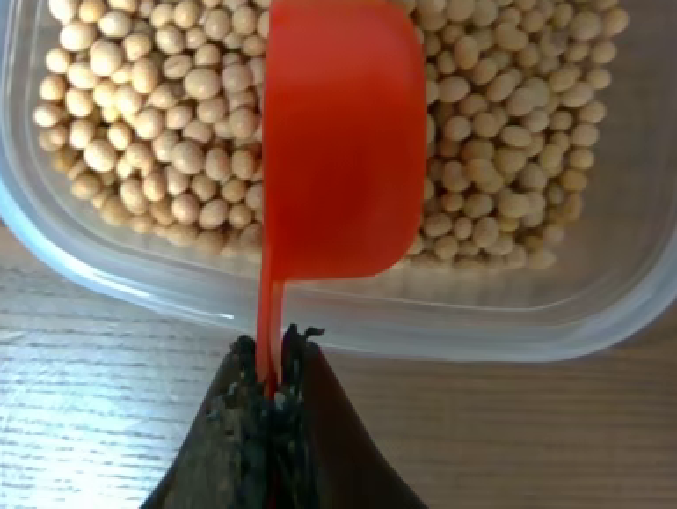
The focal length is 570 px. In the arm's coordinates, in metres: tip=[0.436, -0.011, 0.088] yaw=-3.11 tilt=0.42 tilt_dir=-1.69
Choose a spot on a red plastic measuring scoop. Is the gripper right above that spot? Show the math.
Red plastic measuring scoop: pixel (345, 78)
Going straight down, the gripper lands at: (238, 288)
Error right in the image ≈ 0.017 m
Error up in the image ≈ 0.054 m
Image right, in the arm's axes = (cos(yaw), sin(yaw)) = (cos(-3.11), sin(-3.11)) = (-1.000, -0.032)
Image up, in the arm's axes = (-sin(yaw), cos(yaw)) = (0.032, -1.000)
Move = error right * image right + error up * image up = 0.017 * (-1.000, -0.032) + 0.054 * (0.032, -1.000) = (-0.015, -0.055) m
New position = tip + move = (0.436, -0.011) + (-0.015, -0.055) = (0.421, -0.066) m
Length of the move = sqrt((-0.015)^2 + (-0.055)^2) = 0.057 m
Lined up (within 0.02 m)? 0.057 >= 0.02, so no
